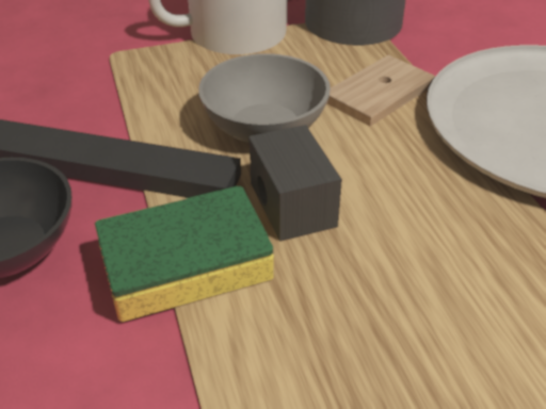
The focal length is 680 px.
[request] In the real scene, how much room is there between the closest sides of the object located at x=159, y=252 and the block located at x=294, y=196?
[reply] 0.014 meters
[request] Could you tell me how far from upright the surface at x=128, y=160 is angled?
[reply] 90°
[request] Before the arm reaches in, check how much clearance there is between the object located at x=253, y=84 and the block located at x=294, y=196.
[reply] 0.014 meters
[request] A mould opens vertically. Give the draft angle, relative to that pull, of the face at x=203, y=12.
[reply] 0°
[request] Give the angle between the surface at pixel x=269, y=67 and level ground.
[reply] 71°
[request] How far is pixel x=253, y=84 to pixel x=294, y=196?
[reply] 0.165 meters
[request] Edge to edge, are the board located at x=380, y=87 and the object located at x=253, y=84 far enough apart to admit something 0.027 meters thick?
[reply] No
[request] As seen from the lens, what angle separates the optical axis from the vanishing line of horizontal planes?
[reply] 42°
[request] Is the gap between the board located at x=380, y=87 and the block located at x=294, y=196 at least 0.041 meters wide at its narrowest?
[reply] Yes
